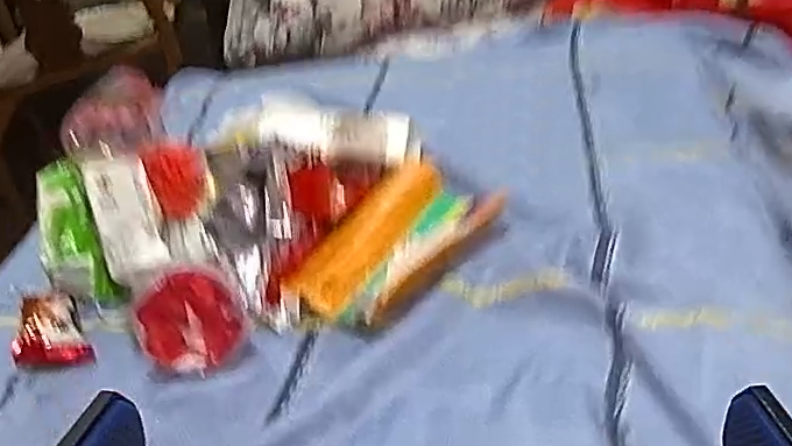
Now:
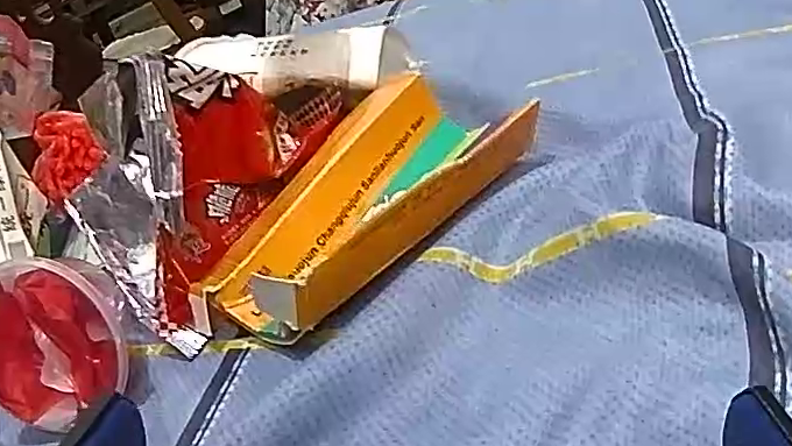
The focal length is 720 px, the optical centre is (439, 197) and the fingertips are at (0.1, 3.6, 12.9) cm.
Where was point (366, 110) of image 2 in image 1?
[396, 181]
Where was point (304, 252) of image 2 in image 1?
[359, 272]
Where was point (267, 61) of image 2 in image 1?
[329, 137]
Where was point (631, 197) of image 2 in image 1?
[558, 264]
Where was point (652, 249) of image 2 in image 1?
[565, 296]
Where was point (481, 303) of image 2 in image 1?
[469, 316]
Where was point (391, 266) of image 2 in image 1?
[421, 289]
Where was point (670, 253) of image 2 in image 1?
[574, 299]
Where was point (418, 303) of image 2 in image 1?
[435, 312]
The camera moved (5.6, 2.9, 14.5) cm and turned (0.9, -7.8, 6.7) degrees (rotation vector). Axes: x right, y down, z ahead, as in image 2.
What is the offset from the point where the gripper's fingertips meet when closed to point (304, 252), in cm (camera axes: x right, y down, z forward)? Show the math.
In image 1: (359, 272)
Lens distortion: small
Corrected for the turn = (359, 272) rotated by (-0.9, 7.8, -6.7) degrees = (467, 286)
Parallax in x = 467 − 304 = 163 px
Pixels from centre = 467 − 439 = 28 px
Depth = (focal length × move right − pixels from centre × move ahead) / parallax = (720 × 5.6 − 28 × 14.5) / 163 = (4032 − 406) / 163 = 3626 / 163 = 22.2 cm
Right of the camera = (x − centre x) × depth / focal length = (304 − 439) × 22.2 / 720 = -4.2 cm
Down from the camera = (y − centre y) × depth / focal length = (252 − 197) × 22.2 / 720 = 1.7 cm
Offset = (right, down, depth) − fingertips = (-4.2, 1.7, 22.2) − (0.1, 3.6, 12.9) = (-4.3, -1.9, 9.3) cm
Between the fingers? no
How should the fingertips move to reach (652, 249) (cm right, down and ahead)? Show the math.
In image 1: (565, 296)
Lens distortion: too large to triangulate
Depth by eye ≈ 16.6 cm
Right of the camera ≈ 5.1 cm
Down from the camera ≈ 1.3 cm
Offset = (right, down, depth) − fingertips = (5.1, 1.3, 16.6) − (0.1, 3.6, 12.9) = (5.0, -2.3, 3.7) cm
Between the fingers? no
